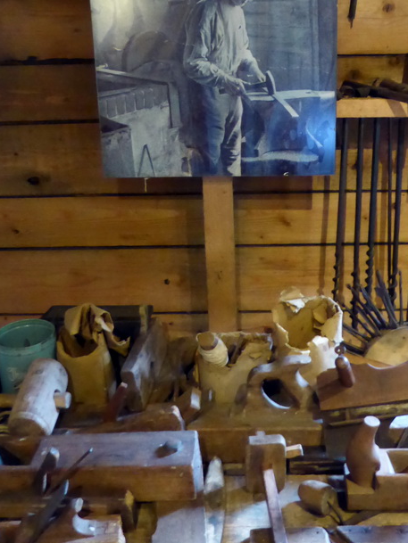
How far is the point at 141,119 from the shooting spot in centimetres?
148

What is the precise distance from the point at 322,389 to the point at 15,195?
3.43 feet

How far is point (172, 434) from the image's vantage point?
44.2 inches

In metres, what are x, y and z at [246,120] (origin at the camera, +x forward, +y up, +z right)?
(1.46, 0.37, 0.11)

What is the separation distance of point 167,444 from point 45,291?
902 millimetres

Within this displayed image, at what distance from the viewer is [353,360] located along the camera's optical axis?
1.57m

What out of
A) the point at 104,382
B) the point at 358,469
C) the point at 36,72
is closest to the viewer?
the point at 358,469

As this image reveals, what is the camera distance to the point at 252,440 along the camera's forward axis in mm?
1083

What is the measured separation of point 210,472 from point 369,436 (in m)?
0.31

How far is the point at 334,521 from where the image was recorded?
1041 millimetres

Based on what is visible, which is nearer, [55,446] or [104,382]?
[55,446]

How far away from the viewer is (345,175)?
1.59 metres

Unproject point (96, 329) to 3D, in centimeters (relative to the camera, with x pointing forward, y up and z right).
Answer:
(135, -12, -23)

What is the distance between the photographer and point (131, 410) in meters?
1.27

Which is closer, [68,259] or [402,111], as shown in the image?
[402,111]

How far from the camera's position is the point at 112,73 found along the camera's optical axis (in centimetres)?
144

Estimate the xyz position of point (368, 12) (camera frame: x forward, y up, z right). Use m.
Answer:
(1.45, 0.65, 0.41)

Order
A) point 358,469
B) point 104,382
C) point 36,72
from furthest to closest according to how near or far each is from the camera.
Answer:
1. point 36,72
2. point 104,382
3. point 358,469

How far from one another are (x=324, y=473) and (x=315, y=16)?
980 mm

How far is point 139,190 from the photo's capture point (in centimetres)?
170

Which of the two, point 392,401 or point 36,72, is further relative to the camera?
point 36,72

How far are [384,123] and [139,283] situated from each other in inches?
33.2

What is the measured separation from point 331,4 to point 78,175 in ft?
2.70
